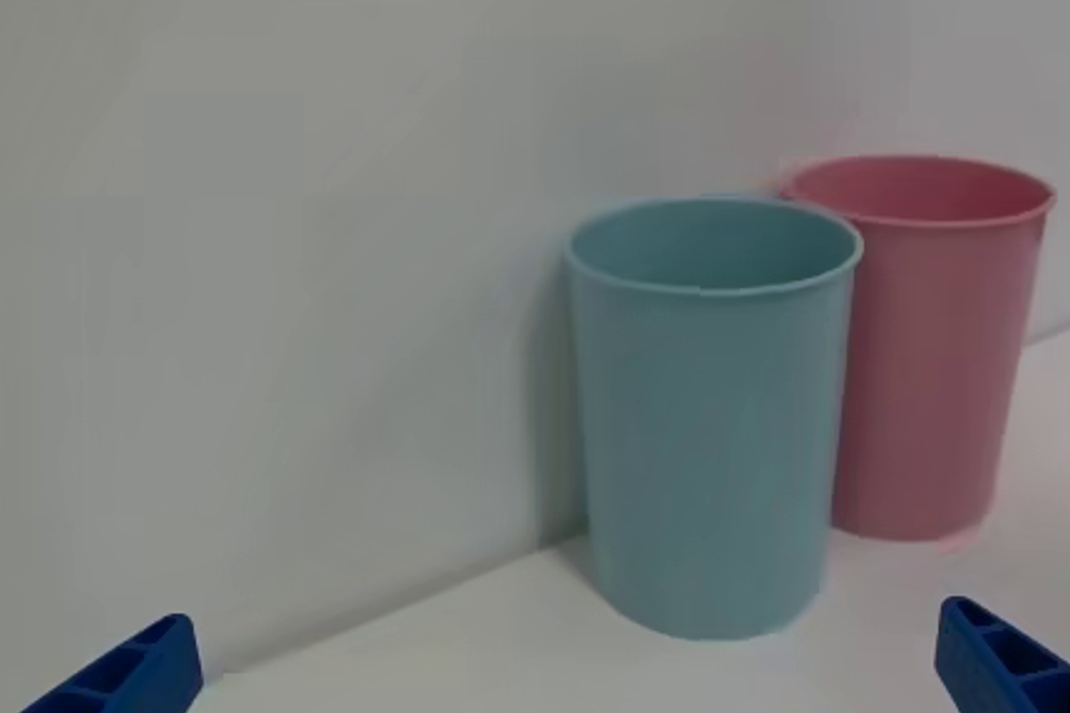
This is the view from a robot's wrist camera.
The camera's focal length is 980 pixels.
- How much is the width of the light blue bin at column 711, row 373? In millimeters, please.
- About 145 mm across.
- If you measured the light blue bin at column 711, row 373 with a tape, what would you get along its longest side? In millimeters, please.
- Roughly 269 mm.
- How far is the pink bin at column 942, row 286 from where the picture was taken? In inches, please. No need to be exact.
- The camera is 23 in from the pink bin at column 942, row 286.
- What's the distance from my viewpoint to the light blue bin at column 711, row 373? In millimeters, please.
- Close to 502 mm.
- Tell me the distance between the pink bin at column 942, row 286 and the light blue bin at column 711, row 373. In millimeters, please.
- 171 mm
